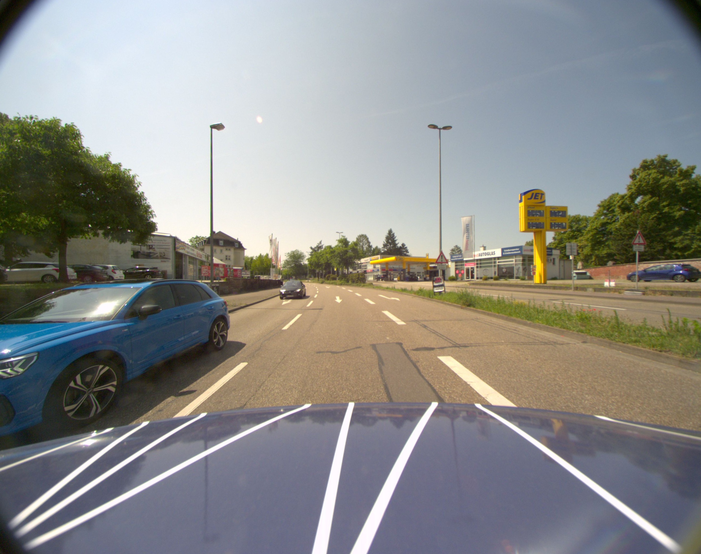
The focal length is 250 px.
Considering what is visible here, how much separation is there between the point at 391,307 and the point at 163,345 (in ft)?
33.8

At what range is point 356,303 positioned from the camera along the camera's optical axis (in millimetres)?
15133

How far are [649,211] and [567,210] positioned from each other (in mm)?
31075

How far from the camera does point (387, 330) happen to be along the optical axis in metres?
7.43

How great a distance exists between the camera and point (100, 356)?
2.87 m

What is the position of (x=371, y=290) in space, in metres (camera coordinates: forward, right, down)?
(28.12, 2.23, 1.17)

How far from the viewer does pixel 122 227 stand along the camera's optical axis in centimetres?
1130

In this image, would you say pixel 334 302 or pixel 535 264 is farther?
pixel 535 264

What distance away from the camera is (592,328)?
18.7 feet

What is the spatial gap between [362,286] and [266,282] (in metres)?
12.4

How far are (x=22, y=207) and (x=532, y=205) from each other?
102 feet

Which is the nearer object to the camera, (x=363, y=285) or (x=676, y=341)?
(x=676, y=341)

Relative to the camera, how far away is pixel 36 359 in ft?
7.90

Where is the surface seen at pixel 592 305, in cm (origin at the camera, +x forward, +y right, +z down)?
(1129, 1106, 118)

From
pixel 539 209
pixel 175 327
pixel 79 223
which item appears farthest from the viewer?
pixel 539 209

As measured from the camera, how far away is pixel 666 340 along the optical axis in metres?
4.69

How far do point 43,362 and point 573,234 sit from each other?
8727 centimetres

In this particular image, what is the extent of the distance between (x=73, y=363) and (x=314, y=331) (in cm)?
537

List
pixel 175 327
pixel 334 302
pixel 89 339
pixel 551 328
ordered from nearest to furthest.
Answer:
pixel 89 339 < pixel 175 327 < pixel 551 328 < pixel 334 302

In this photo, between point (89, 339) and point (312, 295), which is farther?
point (312, 295)

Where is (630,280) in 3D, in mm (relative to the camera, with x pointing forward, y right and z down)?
(22244, 25169, 108)

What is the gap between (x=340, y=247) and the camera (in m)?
42.3

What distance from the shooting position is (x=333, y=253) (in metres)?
41.0
